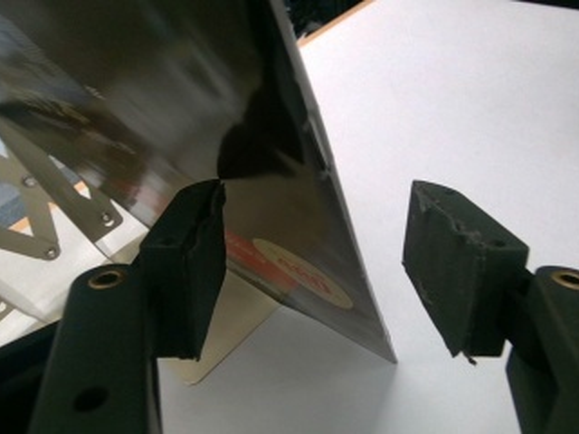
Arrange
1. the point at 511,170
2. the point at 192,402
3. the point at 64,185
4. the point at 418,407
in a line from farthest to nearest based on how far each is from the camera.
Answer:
the point at 511,170
the point at 64,185
the point at 192,402
the point at 418,407

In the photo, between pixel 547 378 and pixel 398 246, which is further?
pixel 398 246

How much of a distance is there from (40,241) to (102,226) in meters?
0.041

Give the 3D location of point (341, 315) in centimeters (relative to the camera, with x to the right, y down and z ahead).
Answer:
(2.6, 5.0, 20.1)

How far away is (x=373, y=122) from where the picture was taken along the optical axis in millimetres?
371

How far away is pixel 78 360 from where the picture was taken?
0.177 ft

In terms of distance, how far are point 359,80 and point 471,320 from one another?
1.244ft

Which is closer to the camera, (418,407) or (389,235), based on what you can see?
(418,407)

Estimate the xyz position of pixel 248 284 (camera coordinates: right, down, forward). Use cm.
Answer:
(-2.9, 4.8, 27.7)

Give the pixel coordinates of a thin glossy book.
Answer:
(132, 100)

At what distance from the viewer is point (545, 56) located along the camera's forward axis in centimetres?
39.1

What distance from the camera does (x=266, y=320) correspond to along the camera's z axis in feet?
0.849

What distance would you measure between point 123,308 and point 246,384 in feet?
0.624

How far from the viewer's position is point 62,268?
0.320 metres

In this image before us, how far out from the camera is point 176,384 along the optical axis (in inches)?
9.53

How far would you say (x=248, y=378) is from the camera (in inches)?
9.32

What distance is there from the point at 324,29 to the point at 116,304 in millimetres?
518

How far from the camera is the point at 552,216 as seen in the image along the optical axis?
270 millimetres
